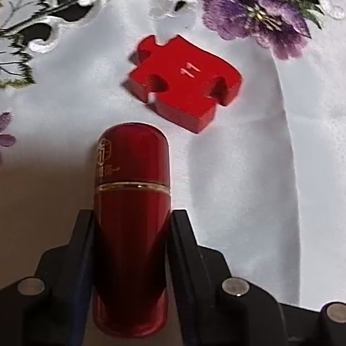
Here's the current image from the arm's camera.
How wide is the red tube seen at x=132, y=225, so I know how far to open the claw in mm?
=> ~23 mm
